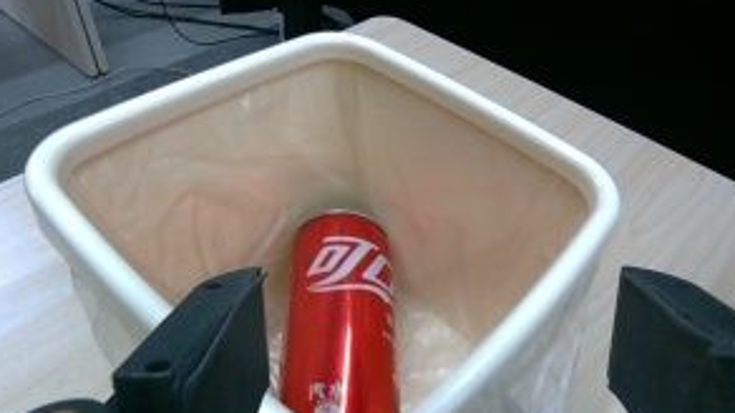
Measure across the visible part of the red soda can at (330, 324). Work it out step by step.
True span ≈ 5.2 cm
Endpoints: (286, 327), (395, 321)
Apparent span = √((395 − 286)² + (327 − 321)²) = 109 px
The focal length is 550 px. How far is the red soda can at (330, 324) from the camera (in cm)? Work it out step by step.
Depth = focal length × true span / apparent span = 550 × 5.2 / 109 = 26.2 cm
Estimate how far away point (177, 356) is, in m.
0.069
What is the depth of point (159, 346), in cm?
7.2
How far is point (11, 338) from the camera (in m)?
0.294
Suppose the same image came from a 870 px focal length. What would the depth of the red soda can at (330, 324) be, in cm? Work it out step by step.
Depth = focal length × true span / apparent span = 870 × 5.2 / 109 = 41.5 cm
